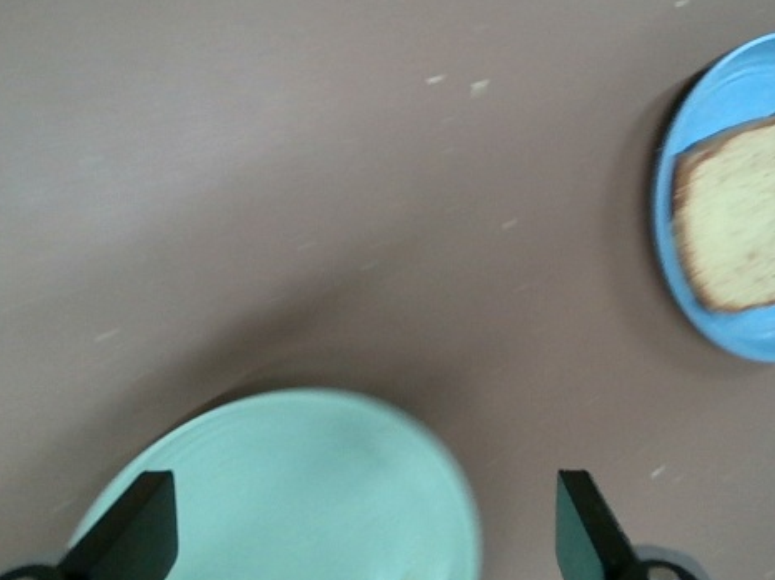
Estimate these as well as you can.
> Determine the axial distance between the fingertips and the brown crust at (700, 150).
0.209 m
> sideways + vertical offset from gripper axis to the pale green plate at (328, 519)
0.031 m left, then 0.093 m down
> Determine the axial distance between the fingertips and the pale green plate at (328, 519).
0.154 m
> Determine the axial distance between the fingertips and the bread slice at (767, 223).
0.209 m
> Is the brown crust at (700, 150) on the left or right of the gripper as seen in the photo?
right
